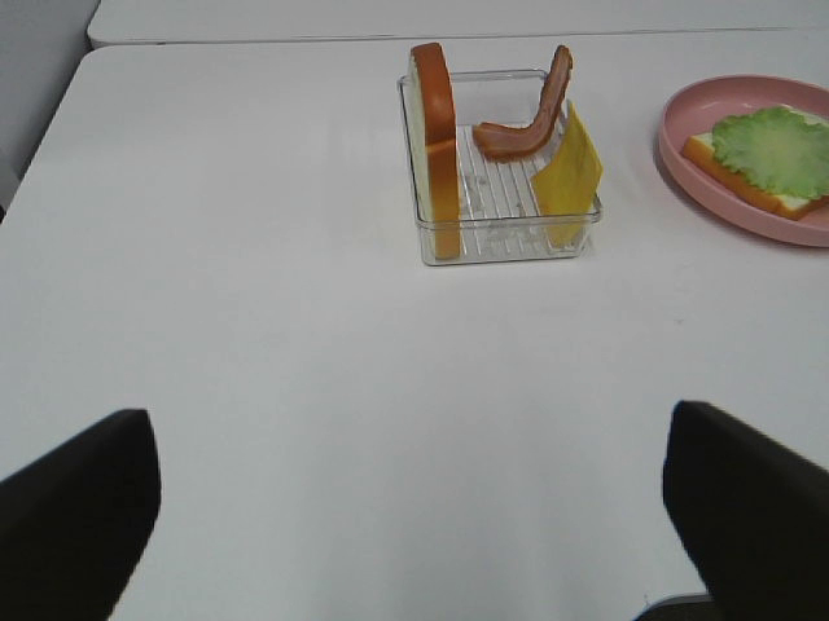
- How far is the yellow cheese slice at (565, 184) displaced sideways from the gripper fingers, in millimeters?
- Right by 125 millimeters.
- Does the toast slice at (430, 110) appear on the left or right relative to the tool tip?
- Right.
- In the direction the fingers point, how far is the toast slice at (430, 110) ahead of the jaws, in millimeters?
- About 322 millimeters.
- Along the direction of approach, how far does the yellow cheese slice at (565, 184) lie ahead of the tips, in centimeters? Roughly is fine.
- About 39 centimeters.
